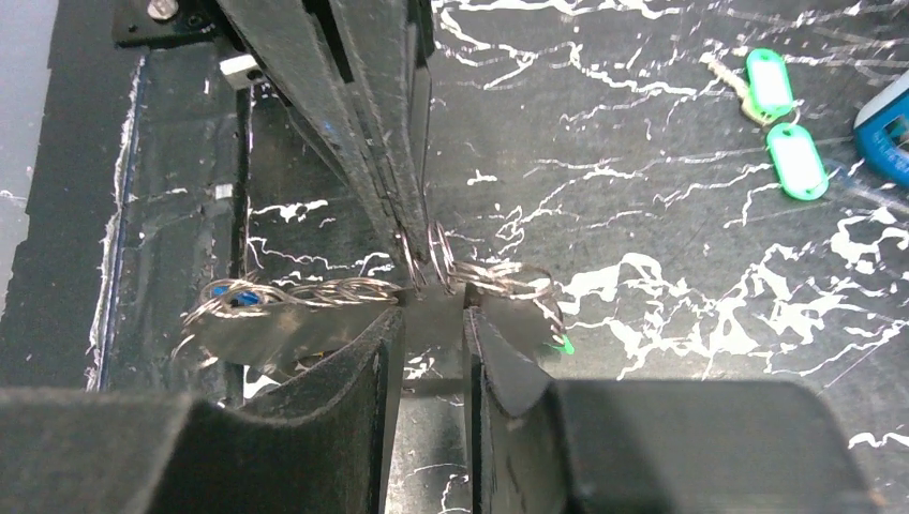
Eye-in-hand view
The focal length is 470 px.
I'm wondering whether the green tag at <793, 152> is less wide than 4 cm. yes
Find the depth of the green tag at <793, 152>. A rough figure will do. about 26 cm
